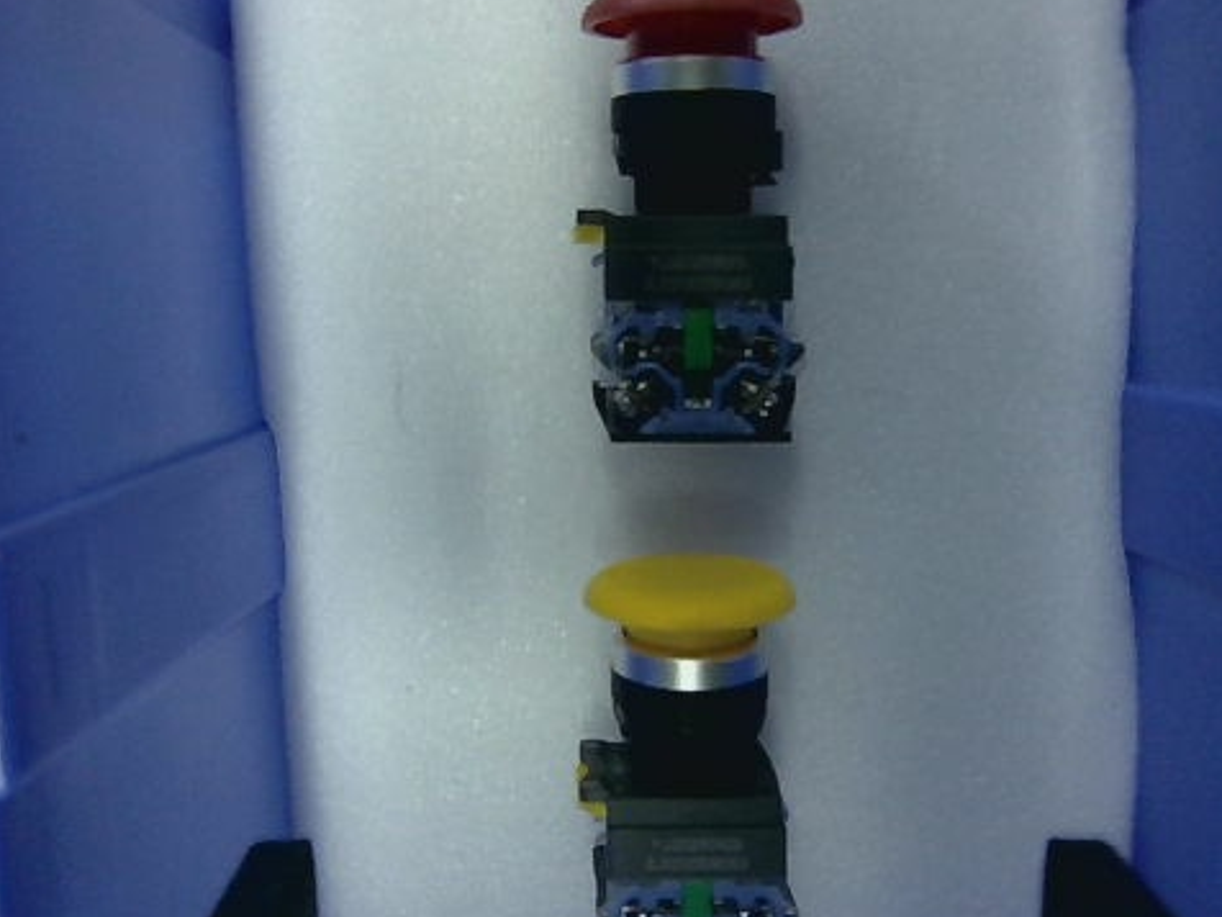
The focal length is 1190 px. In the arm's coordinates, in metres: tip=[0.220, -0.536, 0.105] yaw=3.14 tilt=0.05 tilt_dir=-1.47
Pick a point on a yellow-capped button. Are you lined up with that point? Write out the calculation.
Yellow-capped button: pixel (679, 604)
Going straight down, the gripper lands at: (671, 739)
Offset right in the image ≈ 0.002 m
Offset up in the image ≈ 0.025 m
Image right, in the arm's axes = (cos(yaw), sin(yaw)) = (cos(3.14), sin(3.14)) = (-1.000, 0.002)
Image up, in the arm's axes = (-sin(yaw), cos(yaw)) = (-0.002, -1.000)
Move = offset right × image right + offset up × image up = 0.002 × (-1.000, 0.002) + 0.025 × (-0.002, -1.000) = (-0.002, -0.025) m
Goal = tip + move = (0.220, -0.536) + (-0.002, -0.025) = (0.218, -0.561) m
Length of the move = √((-0.002)² + (-0.025)²) = 0.025 m
Lined up (within 0.02 m)? 0.025 ≥ 0.02, so no
